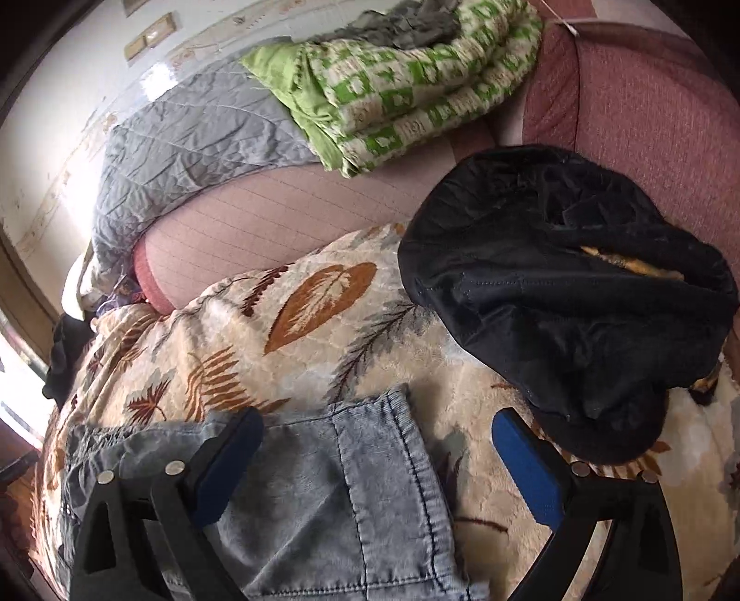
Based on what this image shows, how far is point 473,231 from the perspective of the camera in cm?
27.0

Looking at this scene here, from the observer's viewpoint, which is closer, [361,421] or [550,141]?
[361,421]

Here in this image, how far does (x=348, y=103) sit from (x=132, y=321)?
0.624 metres

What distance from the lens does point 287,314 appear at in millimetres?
351

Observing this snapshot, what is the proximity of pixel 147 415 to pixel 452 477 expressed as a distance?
40.5 cm

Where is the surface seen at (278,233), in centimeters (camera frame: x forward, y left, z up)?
(44.6, 16.4, 15.8)

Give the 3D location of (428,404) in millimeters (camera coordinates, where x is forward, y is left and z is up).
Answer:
(218, -42, -63)

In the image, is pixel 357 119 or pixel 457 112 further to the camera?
pixel 457 112

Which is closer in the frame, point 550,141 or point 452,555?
point 452,555

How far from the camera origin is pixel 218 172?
0.376 meters

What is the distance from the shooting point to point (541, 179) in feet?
0.845

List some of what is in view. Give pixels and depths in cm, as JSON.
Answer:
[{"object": "pants", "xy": [333, 486], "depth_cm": 18.9}, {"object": "black garment", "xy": [564, 296], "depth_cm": 19.3}]

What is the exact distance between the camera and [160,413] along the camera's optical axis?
0.294 meters

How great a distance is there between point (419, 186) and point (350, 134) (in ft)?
0.516

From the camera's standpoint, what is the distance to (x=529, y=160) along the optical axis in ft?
1.011

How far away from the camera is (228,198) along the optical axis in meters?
0.411

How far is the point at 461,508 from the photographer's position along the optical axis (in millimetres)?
160

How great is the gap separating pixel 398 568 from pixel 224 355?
0.314 meters
